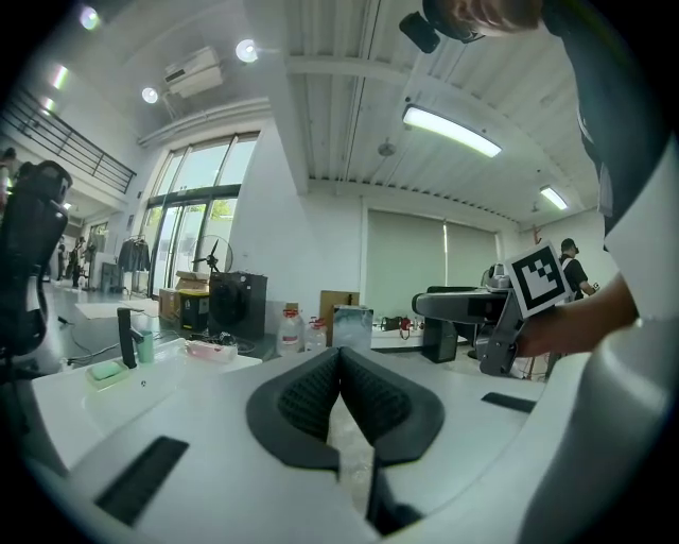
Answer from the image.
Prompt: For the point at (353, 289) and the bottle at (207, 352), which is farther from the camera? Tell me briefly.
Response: Looks like the point at (353, 289).

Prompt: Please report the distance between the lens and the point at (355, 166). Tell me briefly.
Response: Its depth is about 8.0 feet.

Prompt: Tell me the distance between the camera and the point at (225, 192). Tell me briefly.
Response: I'd say 10.1 feet.

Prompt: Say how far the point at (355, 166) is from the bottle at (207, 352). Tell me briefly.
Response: It comes to 9.7 feet.

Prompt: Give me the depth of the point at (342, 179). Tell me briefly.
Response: Close to 9.2 feet.

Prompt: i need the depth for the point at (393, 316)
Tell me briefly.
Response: The depth is 9.4 feet.

